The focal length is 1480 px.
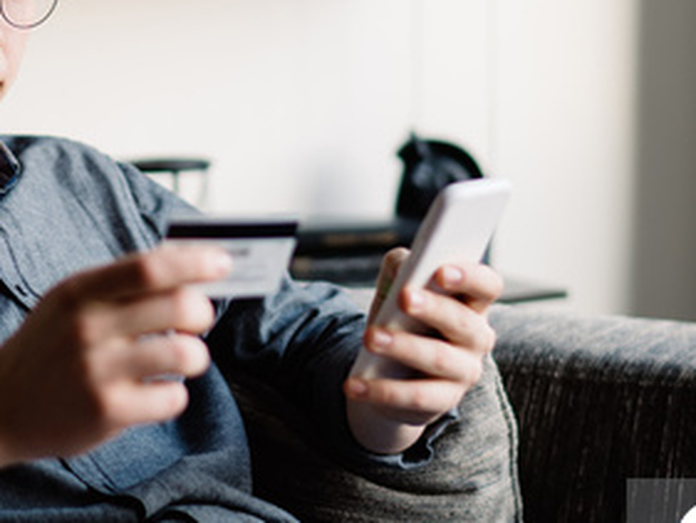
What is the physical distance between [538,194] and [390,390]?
1.76 metres

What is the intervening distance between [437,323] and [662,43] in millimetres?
1988

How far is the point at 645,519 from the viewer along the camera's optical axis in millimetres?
1532

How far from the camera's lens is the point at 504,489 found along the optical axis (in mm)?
1515

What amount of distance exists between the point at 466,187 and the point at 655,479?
0.58m

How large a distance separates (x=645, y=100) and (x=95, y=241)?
1.79 m

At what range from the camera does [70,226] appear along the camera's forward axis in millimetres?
1427

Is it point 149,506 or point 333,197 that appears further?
point 333,197

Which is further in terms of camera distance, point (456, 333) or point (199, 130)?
point (199, 130)

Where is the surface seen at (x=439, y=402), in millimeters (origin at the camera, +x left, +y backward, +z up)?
(-74, -1220, -115)

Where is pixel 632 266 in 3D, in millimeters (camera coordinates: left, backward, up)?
(-573, -3041, -9)

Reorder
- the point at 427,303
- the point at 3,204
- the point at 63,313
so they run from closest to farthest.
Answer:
the point at 63,313 < the point at 427,303 < the point at 3,204

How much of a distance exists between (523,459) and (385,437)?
0.91 feet

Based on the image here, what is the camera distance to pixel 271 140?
2.58 meters

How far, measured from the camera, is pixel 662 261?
121 inches

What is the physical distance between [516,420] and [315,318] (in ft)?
0.84

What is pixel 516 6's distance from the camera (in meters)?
2.81

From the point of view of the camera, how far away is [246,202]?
2.57m

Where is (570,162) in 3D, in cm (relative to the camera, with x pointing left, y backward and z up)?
(-43, -293, 19)

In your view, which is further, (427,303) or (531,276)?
(531,276)

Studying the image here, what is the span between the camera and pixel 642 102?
2999mm

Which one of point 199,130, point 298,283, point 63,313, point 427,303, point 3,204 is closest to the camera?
point 63,313

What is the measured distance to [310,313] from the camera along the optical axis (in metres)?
1.53
